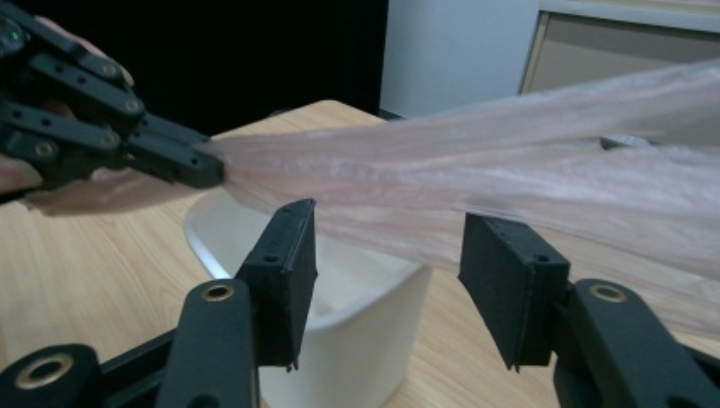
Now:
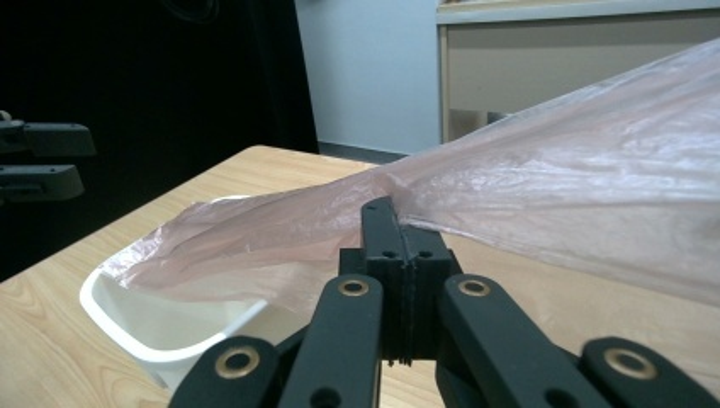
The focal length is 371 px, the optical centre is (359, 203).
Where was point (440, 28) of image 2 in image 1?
[542, 14]
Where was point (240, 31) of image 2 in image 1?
out of view
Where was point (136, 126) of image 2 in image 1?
[211, 53]
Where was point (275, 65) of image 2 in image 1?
[357, 19]
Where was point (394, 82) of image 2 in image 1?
[475, 63]
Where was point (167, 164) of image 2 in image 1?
[231, 96]
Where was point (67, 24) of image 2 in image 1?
out of view
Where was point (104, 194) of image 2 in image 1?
[169, 113]
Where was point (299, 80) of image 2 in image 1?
[376, 40]
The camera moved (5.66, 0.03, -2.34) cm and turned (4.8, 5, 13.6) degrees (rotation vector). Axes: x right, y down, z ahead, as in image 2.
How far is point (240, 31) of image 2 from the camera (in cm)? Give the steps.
In image 1: out of view, so can't triangulate
Depth by eye ~ 148.6 cm
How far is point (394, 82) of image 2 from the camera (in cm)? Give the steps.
In image 1: (475, 63)
Lens distortion: small
With the camera's turn undone = (475, 63) rotated by (-4.8, -5, -13.6) degrees = (407, 81)
Disparity in x = 407 - 394 = 13 px
Pixels from centre = 407 - 359 = 48 px
Depth = (focal length * move right - pixels from centre * move ahead) / disparity = (371 * 5.66 - 48 * (-2.34)) / 13 = (2099.86 - (-112.32)) / 13 = 2212.18 / 13 = 170.2 cm
